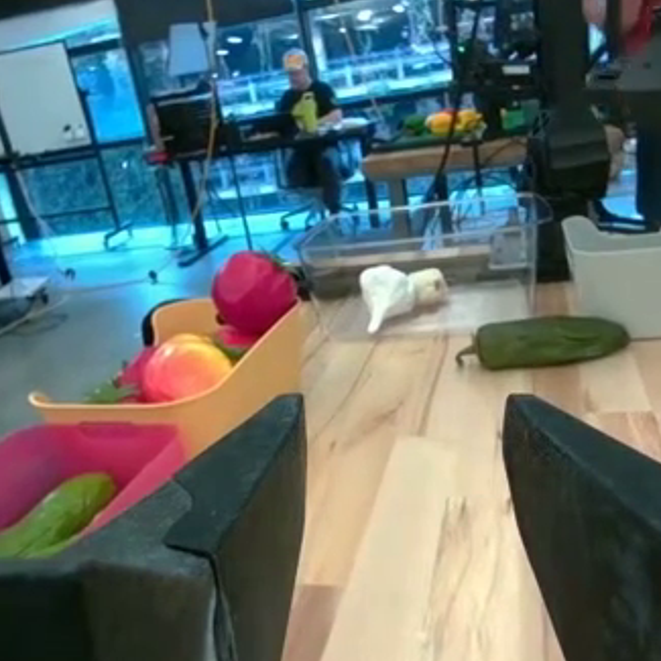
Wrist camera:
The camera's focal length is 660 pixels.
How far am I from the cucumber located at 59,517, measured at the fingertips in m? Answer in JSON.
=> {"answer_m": 0.325}
